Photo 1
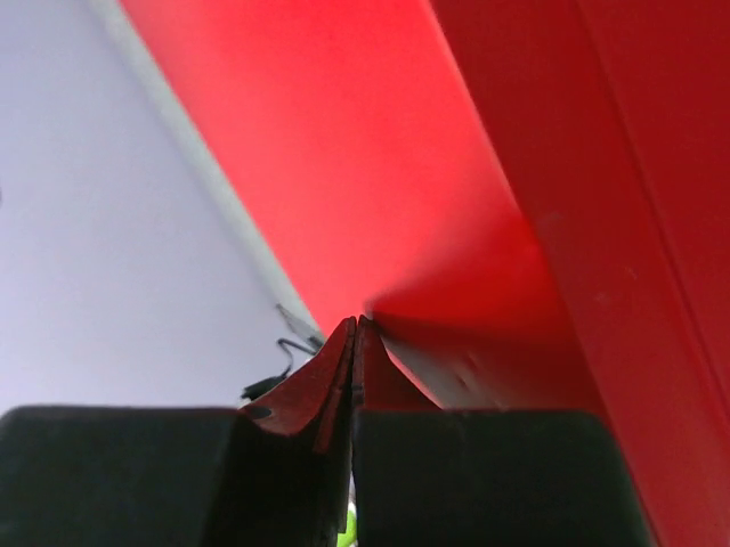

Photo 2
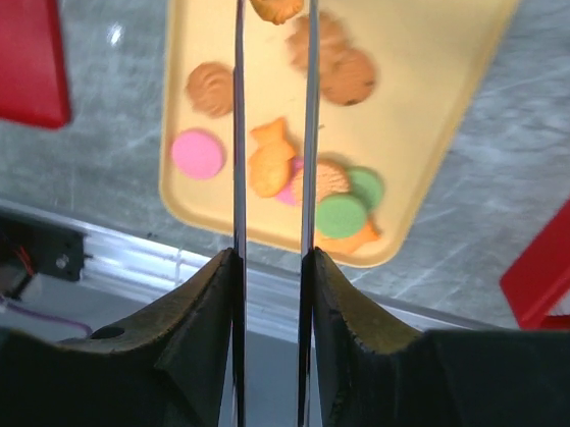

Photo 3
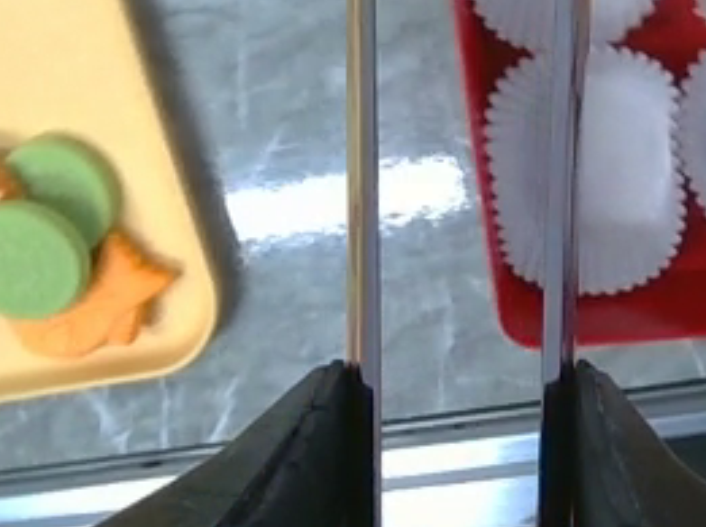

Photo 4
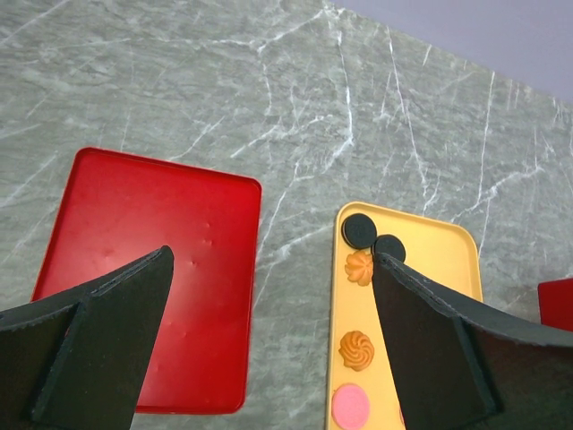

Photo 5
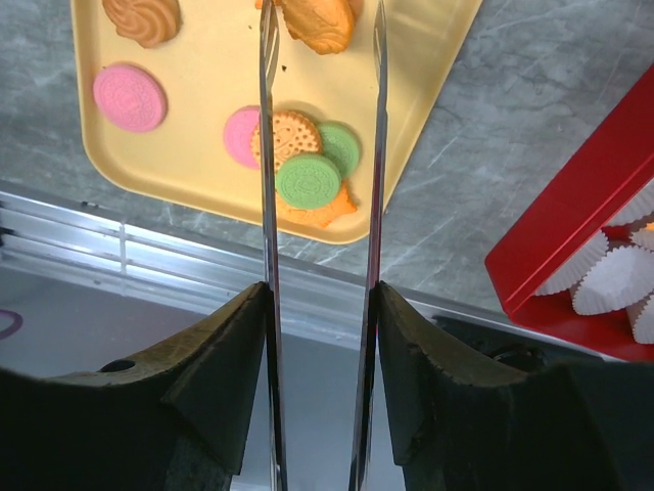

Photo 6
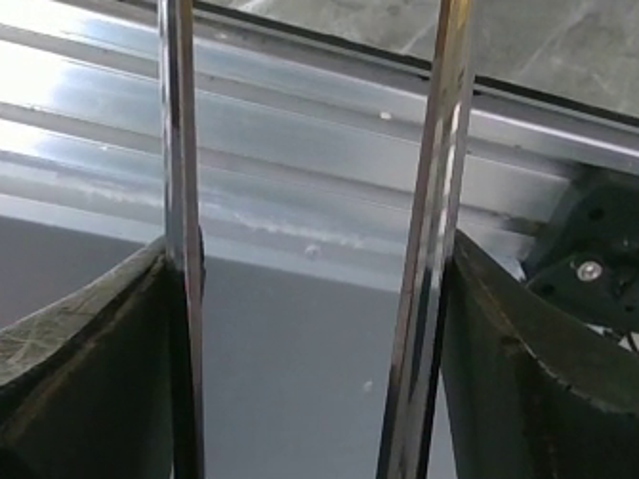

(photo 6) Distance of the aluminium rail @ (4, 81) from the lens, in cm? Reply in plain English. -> Looks like 24 centimeters.
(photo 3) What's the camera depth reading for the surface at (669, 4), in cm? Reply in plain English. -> The depth is 32 centimeters.
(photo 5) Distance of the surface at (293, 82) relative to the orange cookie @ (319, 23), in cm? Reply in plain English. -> Around 4 centimeters, point to point.
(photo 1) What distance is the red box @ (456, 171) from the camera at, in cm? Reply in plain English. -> That's 7 centimeters.
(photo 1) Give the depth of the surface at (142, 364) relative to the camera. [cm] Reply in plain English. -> Approximately 83 centimeters.
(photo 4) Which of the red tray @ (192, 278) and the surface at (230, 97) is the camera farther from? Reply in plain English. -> The surface at (230, 97) is further away.
